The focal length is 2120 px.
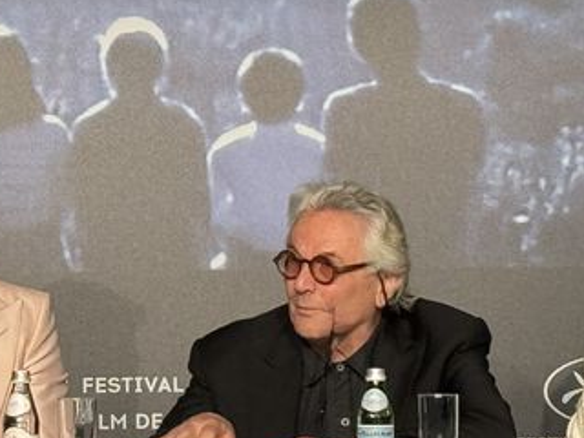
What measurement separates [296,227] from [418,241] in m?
0.98

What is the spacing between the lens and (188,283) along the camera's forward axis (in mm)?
5635

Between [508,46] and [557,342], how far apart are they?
0.80 m

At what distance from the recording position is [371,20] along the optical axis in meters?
5.63

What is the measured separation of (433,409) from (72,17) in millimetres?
2177

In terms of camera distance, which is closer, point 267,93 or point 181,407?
point 181,407

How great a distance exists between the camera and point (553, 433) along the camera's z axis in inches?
223

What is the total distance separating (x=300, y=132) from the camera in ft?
18.4

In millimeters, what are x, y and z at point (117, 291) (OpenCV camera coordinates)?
(-462, 191, 5627)

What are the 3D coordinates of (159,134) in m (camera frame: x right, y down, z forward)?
(-0.35, -0.22, 5.61)

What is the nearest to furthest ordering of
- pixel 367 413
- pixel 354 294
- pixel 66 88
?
pixel 367 413 → pixel 354 294 → pixel 66 88

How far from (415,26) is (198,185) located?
71 cm

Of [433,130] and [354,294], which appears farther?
[433,130]

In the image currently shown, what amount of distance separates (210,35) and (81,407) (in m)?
2.02

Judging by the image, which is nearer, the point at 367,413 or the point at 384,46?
the point at 367,413

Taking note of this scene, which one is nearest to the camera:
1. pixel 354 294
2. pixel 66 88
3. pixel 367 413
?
pixel 367 413

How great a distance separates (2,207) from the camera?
18.3 ft

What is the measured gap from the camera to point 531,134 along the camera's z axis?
5.64 m

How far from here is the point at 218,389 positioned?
4.77m

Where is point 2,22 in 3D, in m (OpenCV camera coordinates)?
(-0.76, -0.52, 5.58)

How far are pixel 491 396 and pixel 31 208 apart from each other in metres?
1.51

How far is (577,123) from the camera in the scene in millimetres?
5648

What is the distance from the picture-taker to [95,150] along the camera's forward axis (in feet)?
18.4
